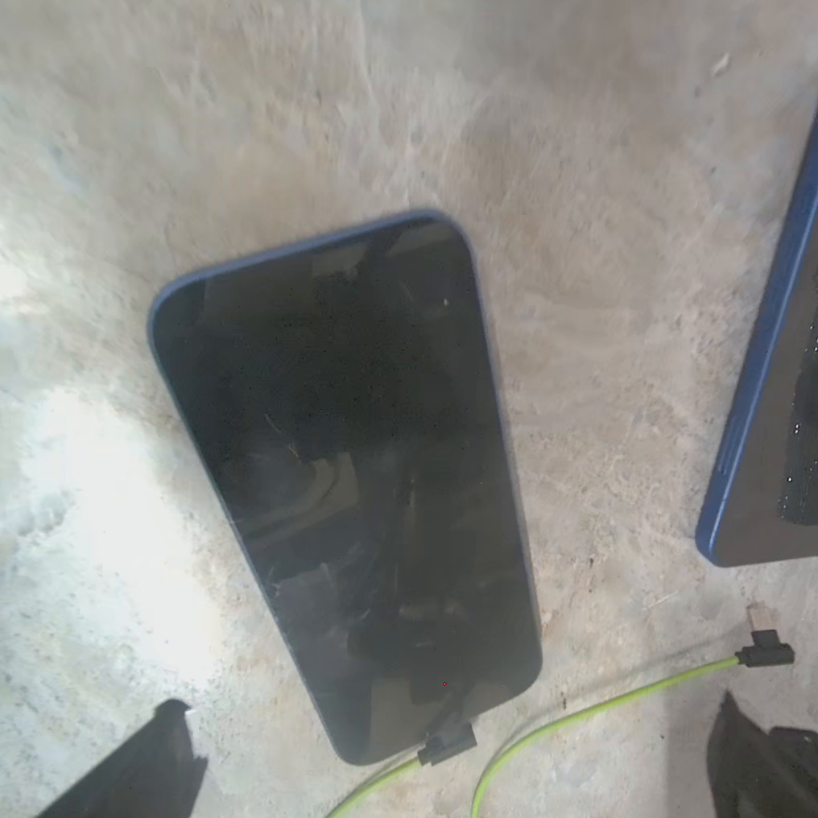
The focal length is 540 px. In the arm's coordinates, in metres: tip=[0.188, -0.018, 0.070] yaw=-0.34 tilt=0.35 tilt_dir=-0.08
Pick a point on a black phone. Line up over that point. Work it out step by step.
Black phone: pixel (323, 353)
Where the gripper would land: (391, 541)
Gap right in the image ~ -0.013 m
Gap up in the image ~ 0.048 m
Image right, in the arm's axes = (cos(yaw), sin(yaw)) = (cos(-0.34), sin(-0.34)) = (0.943, -0.333)
Image up, in the arm's axes = (-sin(yaw), cos(yaw)) = (0.333, 0.943)
Move = gap right * image right + gap up * image up = -0.013 * (0.943, -0.333) + 0.048 * (0.333, 0.943) = (0.004, 0.050) m
Goal = tip + move = (0.188, -0.018) + (0.004, 0.050) = (0.192, 0.032) m
Length of the move = sqrt(0.004**2 + 0.050**2) = 0.050 m
Lined up before moving (within 0.02 m)? 0.050 >= 0.02, so no
